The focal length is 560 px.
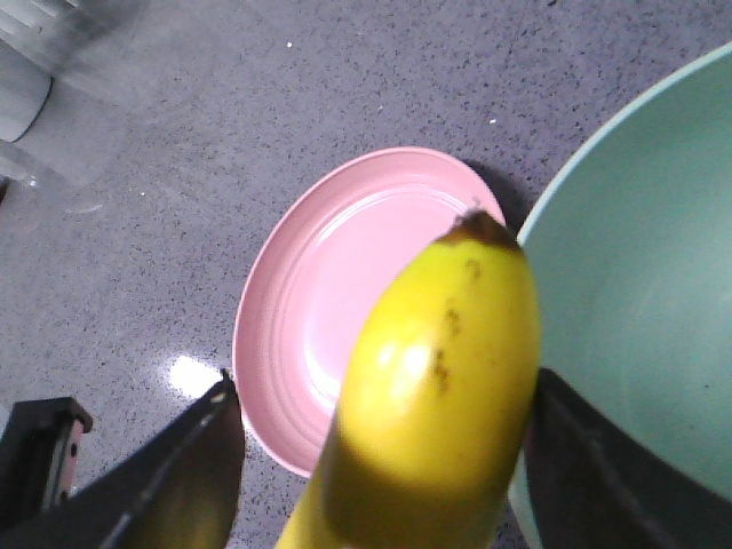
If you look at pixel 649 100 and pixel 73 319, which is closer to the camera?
pixel 649 100

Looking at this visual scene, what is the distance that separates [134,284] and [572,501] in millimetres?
524

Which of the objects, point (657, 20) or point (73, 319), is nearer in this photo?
point (657, 20)

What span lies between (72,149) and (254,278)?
0.58 metres

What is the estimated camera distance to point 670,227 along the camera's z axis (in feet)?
0.67

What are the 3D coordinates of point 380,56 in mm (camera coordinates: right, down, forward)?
(8, -163, 445)

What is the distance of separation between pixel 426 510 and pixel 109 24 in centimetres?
108.3

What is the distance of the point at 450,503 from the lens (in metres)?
0.09

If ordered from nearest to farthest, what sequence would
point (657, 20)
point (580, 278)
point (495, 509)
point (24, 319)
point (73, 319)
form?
point (495, 509) → point (580, 278) → point (657, 20) → point (73, 319) → point (24, 319)

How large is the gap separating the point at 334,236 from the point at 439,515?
11.63 inches

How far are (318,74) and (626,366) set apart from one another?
1.231 ft

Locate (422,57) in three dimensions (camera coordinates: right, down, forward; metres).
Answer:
(0.038, -0.150, 0.413)

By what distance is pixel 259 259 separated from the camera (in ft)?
1.27

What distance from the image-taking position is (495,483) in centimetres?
9.6

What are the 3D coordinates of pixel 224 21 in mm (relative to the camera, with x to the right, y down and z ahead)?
(-171, -284, 664)

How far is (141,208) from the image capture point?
0.60m

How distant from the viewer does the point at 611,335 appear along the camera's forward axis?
0.21m

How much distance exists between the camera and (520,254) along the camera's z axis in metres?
0.10

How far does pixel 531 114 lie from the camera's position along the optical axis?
0.33 metres

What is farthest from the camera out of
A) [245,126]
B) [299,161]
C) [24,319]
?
[24,319]

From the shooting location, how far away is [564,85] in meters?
0.32

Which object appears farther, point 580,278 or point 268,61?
point 268,61

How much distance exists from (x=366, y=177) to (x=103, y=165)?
1.618 feet
